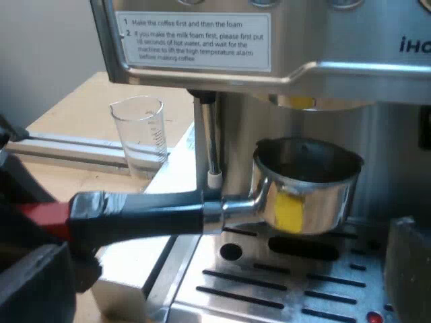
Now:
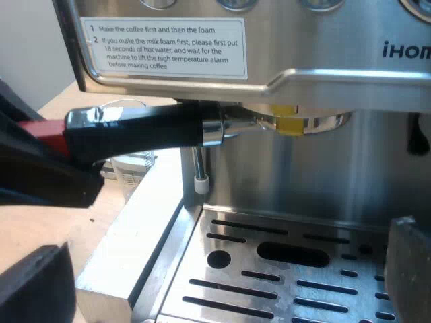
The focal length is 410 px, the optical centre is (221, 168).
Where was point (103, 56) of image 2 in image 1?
[134, 48]
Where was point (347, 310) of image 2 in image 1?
[355, 302]
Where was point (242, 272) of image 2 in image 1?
[253, 265]
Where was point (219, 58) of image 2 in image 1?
[244, 51]
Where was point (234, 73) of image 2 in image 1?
[258, 65]
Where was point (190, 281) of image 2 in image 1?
[203, 272]
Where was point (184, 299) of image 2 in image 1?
[197, 288]
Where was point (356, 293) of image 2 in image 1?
[365, 286]
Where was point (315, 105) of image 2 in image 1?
[334, 98]
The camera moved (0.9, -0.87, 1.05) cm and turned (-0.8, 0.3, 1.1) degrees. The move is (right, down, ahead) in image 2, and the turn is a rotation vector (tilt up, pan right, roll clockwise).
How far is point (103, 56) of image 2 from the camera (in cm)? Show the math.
Match in image 1: (134, 48)
Lens distortion: small
With the camera's turn undone = (134, 48) rotated by (0.8, -0.3, -1.1) degrees = (129, 43)
Shift in x = 129 - 103 = 26 px
Pixels from centre = 129 - 221 = -92 px
Depth = (focal length * move right - pixels from centre * move ahead) / shift = (410 * 0.9 - (-92) * 1.05) / 26 = (369 - (-96.6)) / 26 = 465.6 / 26 = 17.9 cm
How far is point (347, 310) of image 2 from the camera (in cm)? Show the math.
Match in image 1: (355, 302)
Lens distortion: small
With the camera's turn undone = (355, 302) rotated by (0.8, -0.3, -1.1) degrees = (355, 293)
Shift in y = 293 - 310 = -17 px
Pixels from centre = 293 - 168 = 125 px
Depth = (focal length * move down - pixels from centre * move ahead) / shift = (410 * (-0.87) - 125 * 1.05) / (-17) = (-356.7 - 131.25) / (-17) = -487.95 / (-17) = 28.7 cm
